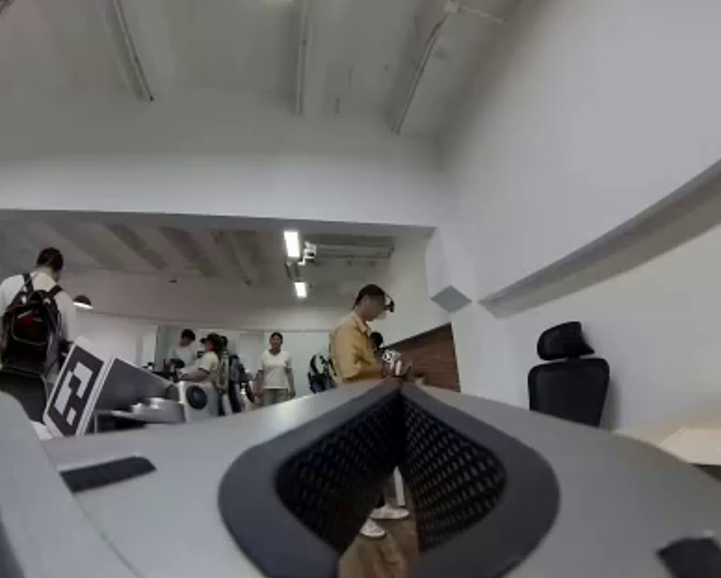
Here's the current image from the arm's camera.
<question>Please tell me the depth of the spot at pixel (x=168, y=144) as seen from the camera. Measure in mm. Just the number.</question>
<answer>1977</answer>
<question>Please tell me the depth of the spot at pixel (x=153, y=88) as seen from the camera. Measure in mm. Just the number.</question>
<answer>1930</answer>
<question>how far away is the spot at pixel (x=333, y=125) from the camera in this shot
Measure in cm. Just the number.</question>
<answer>230.1</answer>
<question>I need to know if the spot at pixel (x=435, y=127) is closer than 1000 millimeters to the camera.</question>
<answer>no</answer>
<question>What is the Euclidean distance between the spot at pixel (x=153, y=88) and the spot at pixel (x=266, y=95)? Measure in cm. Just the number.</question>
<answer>109.8</answer>
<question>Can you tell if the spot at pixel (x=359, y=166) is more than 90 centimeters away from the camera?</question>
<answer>yes</answer>
